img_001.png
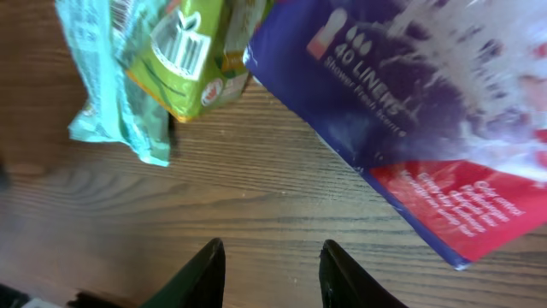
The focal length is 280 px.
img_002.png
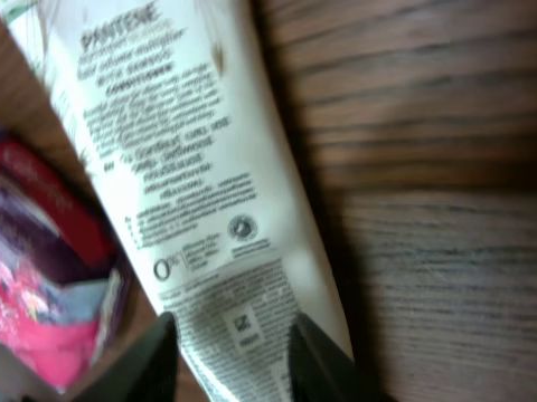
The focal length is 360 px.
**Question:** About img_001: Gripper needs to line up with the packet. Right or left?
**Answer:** right

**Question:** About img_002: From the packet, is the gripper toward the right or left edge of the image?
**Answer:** right

